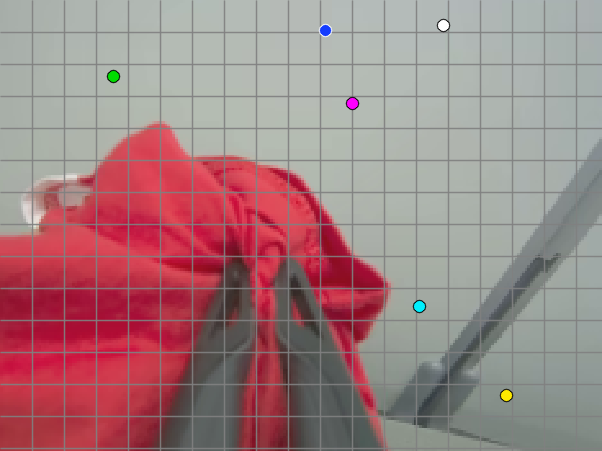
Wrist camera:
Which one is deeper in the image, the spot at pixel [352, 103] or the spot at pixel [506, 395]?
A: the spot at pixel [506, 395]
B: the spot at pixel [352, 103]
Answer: A: the spot at pixel [506, 395]
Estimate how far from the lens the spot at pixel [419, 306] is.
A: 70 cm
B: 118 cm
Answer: A: 70 cm
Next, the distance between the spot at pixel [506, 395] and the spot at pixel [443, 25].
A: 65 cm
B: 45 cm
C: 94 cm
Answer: A: 65 cm
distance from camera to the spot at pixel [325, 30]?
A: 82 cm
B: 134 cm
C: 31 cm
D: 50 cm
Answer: D: 50 cm
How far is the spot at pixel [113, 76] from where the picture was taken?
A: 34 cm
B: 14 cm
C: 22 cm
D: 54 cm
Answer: D: 54 cm
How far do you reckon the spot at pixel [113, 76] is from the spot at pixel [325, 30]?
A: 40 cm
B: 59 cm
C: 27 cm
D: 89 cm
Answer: C: 27 cm
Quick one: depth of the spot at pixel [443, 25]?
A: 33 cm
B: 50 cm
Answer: B: 50 cm
